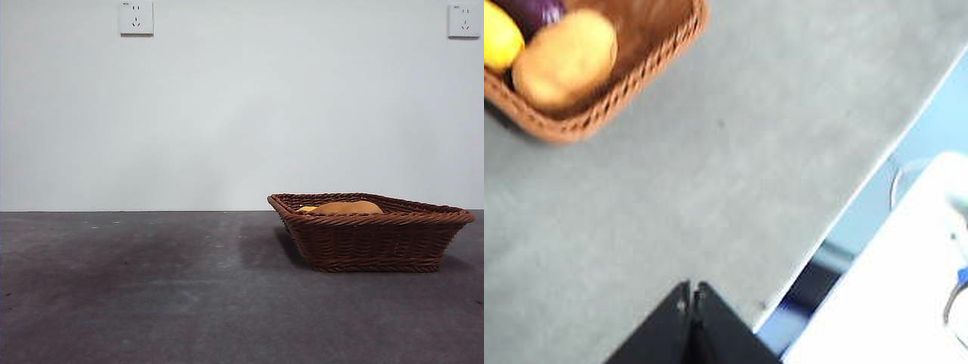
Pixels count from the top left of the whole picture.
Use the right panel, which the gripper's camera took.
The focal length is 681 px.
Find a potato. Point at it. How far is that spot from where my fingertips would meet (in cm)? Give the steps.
Where the fingertips would meet: pixel (691, 305), depth ≈ 13.3 cm
Potato: pixel (564, 59), depth ≈ 51.8 cm
Forward = object depth - fingertip depth = 51.8 - 13.3 = 38.5 cm
Right of the fingertips ≈ -9.7 cm
Down from the fingertips ≈ -10.9 cm
Straight-line distance = √(forward² + right² + down²) = √(38.5² + (-9.7)² + (-10.9)²) = 41.2 cm
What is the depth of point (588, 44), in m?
0.53
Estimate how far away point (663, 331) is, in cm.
10.7
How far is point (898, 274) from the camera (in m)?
0.57
